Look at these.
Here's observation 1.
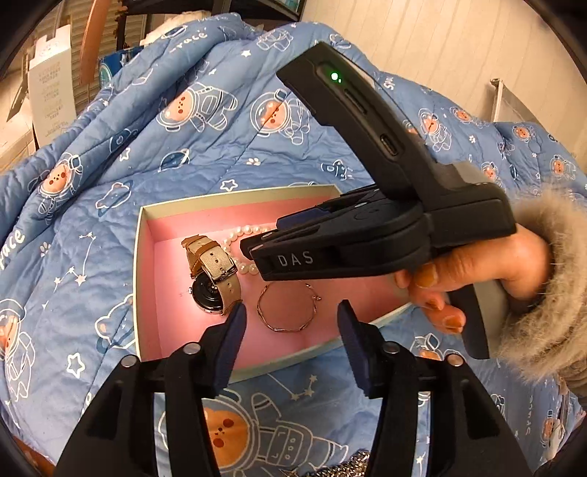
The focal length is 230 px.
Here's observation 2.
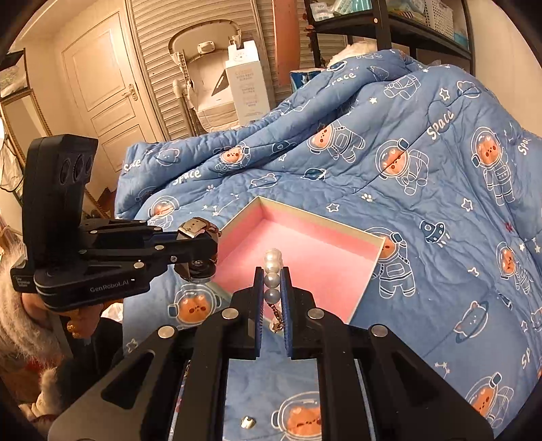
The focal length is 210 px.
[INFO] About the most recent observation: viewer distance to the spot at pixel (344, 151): 36 cm
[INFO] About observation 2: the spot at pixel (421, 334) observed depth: 17 cm
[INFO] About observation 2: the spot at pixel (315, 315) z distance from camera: 8 cm
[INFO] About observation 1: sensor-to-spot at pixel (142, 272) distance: 14 cm
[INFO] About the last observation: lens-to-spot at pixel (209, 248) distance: 16 cm
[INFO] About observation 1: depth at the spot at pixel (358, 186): 33 cm
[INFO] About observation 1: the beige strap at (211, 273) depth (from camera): 13 cm
